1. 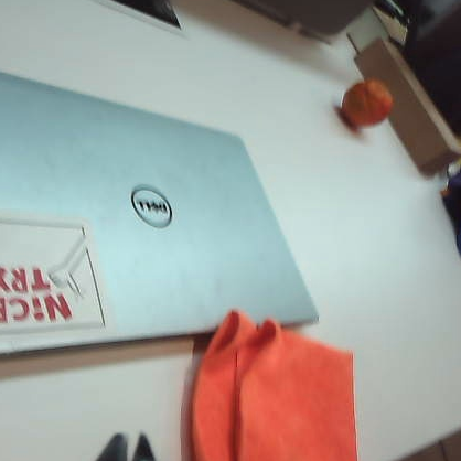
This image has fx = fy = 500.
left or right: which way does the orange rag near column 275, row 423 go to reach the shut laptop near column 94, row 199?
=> left
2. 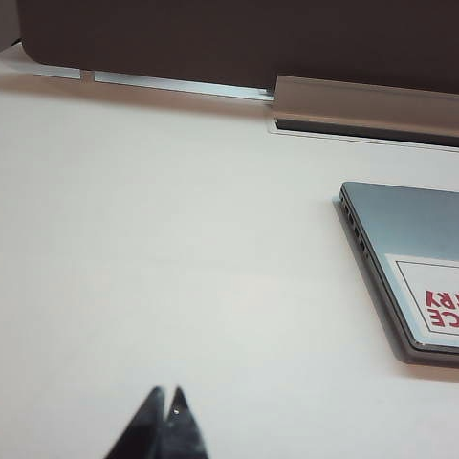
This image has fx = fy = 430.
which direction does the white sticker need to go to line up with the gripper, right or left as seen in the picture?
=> left
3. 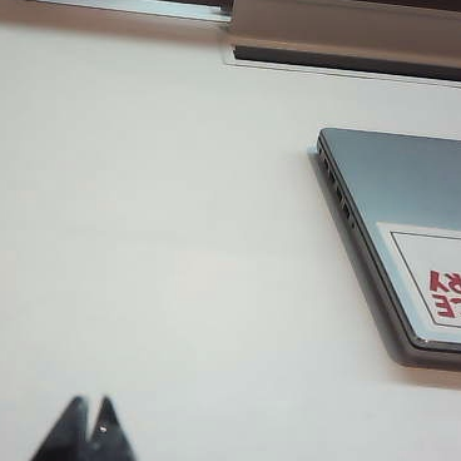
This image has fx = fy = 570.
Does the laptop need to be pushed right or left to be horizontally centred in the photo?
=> left
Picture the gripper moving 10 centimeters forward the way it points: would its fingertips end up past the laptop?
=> nope
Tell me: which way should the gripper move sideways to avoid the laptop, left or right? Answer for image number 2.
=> left
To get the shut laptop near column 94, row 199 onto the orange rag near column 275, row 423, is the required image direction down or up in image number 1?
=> down
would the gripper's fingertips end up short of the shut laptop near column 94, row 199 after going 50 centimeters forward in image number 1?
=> nope
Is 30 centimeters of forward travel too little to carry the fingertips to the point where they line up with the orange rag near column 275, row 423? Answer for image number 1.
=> nope
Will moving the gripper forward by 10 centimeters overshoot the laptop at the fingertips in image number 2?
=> nope
